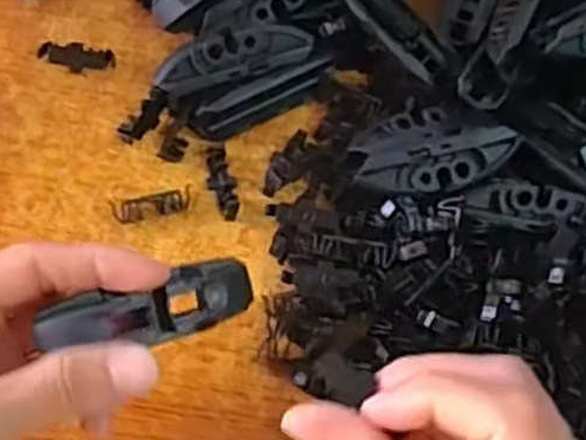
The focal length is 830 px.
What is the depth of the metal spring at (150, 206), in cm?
36.3
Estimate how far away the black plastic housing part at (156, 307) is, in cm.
25.7
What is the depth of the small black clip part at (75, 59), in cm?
39.0
